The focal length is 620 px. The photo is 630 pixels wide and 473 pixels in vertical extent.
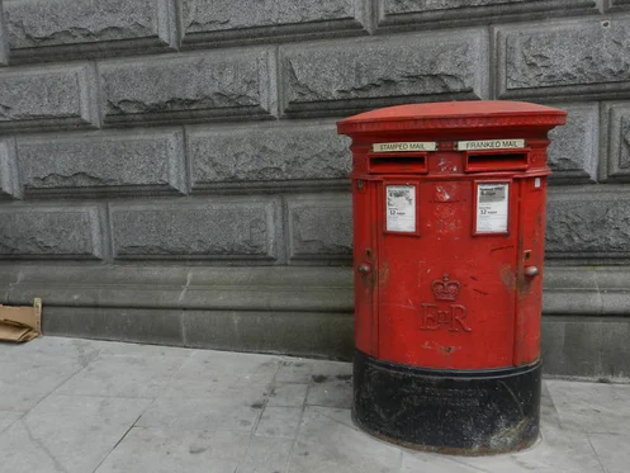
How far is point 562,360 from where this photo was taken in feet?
12.6

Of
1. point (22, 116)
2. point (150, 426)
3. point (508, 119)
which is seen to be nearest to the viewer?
point (508, 119)

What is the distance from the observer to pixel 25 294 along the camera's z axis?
15.6 feet

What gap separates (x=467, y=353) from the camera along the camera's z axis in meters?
2.89

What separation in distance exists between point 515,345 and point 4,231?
3.91 metres

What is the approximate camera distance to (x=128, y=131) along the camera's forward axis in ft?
14.9

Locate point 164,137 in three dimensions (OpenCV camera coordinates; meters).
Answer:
(-1.06, -0.70, 4.41)

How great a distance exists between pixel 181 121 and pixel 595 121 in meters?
2.73

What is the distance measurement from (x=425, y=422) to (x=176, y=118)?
8.90 feet

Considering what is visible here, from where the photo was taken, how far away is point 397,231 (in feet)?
9.47

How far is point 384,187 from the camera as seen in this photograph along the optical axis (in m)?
2.88

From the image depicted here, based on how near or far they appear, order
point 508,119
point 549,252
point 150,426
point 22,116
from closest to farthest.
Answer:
1. point 508,119
2. point 150,426
3. point 549,252
4. point 22,116

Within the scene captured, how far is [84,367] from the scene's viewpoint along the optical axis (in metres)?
4.13

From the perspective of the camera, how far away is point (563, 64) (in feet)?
12.3

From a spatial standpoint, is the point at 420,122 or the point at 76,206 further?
the point at 76,206

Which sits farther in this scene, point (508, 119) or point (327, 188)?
point (327, 188)

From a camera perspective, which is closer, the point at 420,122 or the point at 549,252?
the point at 420,122

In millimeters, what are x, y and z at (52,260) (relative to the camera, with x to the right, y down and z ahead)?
(-2040, 188, 4849)

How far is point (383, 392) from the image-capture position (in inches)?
121

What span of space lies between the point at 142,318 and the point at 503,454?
2713mm

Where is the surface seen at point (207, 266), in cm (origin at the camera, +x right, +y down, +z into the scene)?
(-79, 22, 454)

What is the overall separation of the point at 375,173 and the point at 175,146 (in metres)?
2.02

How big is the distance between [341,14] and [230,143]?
113cm
